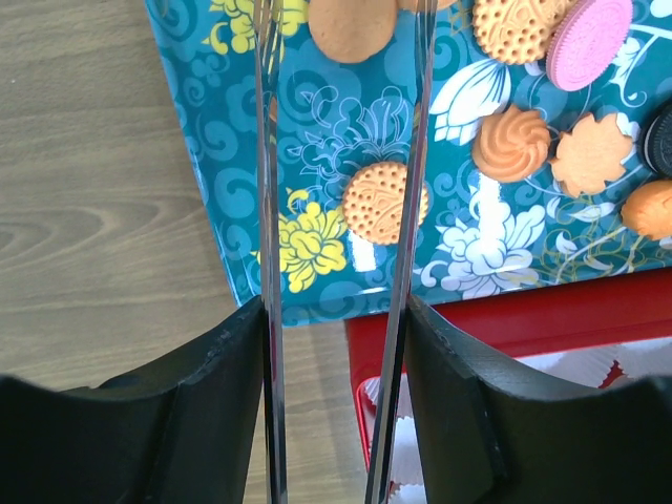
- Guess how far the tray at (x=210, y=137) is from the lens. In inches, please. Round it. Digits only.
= 9
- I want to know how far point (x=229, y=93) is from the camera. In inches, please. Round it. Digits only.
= 9
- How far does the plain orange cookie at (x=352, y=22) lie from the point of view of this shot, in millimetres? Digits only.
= 194
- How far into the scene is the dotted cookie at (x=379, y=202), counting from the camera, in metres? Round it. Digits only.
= 0.23
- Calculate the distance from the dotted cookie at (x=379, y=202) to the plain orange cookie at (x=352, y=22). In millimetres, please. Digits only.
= 90
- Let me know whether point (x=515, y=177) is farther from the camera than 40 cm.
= nope
